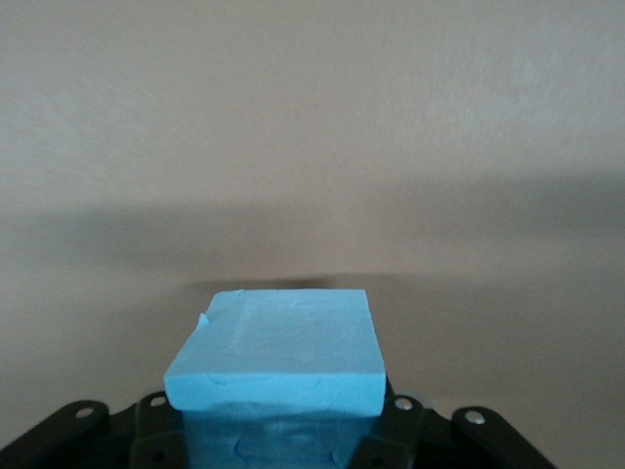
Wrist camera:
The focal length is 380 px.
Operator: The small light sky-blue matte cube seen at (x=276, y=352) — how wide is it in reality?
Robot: 6.2 centimetres
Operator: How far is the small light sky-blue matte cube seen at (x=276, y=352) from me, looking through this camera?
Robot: 11.7 centimetres
